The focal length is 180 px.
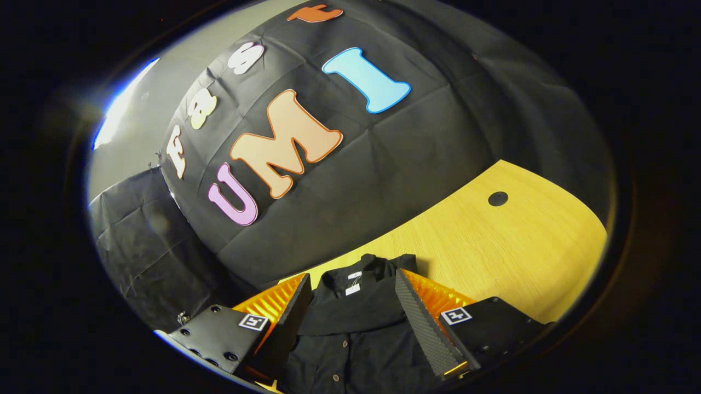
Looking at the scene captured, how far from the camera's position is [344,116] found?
0.468 metres

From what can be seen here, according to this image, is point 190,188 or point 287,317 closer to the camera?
point 287,317

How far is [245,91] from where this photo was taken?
0.442 metres

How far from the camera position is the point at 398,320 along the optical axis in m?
0.282

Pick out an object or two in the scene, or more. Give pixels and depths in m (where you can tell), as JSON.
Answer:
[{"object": "black cloth wall", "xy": [383, 180], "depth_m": 0.551}, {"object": "collar", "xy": [356, 295], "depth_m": 0.406}, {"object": "table", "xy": [526, 241]}]

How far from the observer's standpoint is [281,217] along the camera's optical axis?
68.0cm

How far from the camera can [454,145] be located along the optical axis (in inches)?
17.46

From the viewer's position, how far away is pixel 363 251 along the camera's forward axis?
2.072 feet

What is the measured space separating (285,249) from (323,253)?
17.8cm

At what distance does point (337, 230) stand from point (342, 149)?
1.080 feet

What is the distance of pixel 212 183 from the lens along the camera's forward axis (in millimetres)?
658

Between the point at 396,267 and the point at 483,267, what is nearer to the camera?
the point at 483,267

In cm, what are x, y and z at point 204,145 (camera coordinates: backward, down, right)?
(-56.9, -35.2, -62.8)

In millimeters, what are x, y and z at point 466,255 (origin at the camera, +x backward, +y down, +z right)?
(-318, 103, 267)

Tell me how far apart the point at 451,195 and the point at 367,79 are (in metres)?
0.497

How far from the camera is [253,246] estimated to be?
78.9 centimetres

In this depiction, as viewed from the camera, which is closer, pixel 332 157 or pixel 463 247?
pixel 463 247

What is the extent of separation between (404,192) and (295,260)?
22.64 inches
